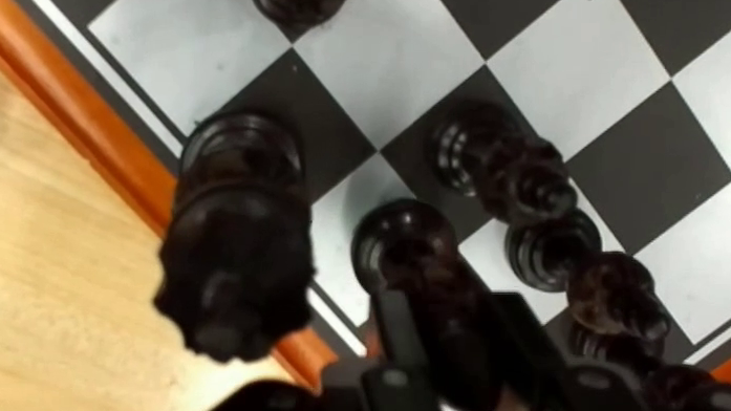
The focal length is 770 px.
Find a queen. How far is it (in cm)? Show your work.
Pixel: (236, 267)
Edges: (166, 229), (311, 245)
Apparent span = sqrt((311 - 166)^2 + (245 - 229)^2) = 146 px
Real span ≈ 2.5 cm
Depth = focal length * real span / apparent span = 770 * 2.5 / 146 = 13.2 cm
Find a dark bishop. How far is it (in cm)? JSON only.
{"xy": [441, 283], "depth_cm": 17.9}
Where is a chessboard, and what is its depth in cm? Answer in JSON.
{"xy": [578, 74], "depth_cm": 22.5}
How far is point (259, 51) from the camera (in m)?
0.217
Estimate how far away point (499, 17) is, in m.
0.219
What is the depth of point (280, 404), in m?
0.116
